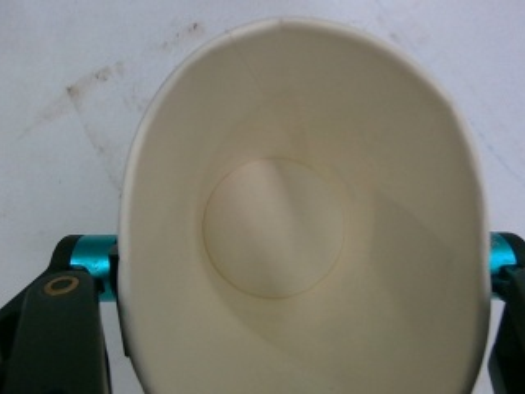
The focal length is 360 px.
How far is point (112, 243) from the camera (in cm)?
8.1
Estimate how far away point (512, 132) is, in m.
0.163
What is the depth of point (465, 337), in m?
0.070
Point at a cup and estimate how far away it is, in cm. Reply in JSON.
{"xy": [305, 222], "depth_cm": 11.7}
